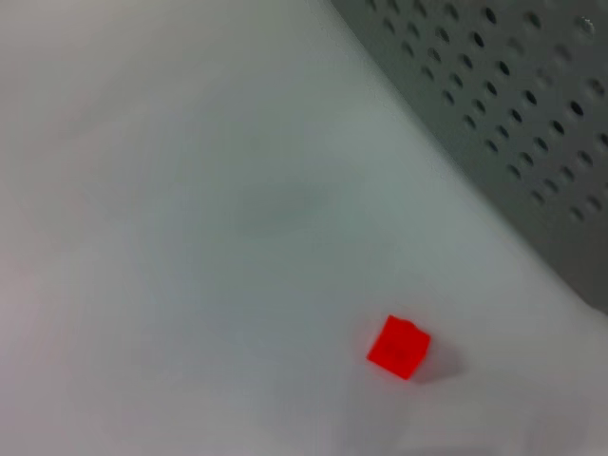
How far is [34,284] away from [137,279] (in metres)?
0.037

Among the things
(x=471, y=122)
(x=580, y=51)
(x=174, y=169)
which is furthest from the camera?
(x=174, y=169)

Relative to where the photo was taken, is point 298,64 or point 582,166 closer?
point 582,166

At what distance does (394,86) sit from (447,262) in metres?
0.073

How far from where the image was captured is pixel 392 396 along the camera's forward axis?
0.201 m

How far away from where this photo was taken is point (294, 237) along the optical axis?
8.48 inches

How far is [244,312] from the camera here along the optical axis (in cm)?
20.8

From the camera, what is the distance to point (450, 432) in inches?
7.79

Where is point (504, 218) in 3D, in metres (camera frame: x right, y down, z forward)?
(0.072, -0.005, 0.215)

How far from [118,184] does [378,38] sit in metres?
0.111

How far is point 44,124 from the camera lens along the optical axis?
0.227 meters

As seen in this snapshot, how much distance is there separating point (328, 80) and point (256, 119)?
33 mm

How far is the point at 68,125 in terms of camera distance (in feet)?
0.743

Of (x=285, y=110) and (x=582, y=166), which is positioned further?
(x=285, y=110)

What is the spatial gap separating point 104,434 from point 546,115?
0.563ft

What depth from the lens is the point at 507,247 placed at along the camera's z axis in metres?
0.213

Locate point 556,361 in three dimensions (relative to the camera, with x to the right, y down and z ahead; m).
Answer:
(0.086, 0.046, 0.204)

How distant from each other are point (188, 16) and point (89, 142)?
0.066 metres

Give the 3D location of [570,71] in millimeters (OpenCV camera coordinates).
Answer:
(59, -36, 132)

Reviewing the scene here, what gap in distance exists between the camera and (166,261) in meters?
0.213

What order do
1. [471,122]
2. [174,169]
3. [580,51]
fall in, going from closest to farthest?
[580,51] → [471,122] → [174,169]

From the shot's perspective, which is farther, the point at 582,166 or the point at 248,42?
the point at 248,42

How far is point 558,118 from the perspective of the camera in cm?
14.6
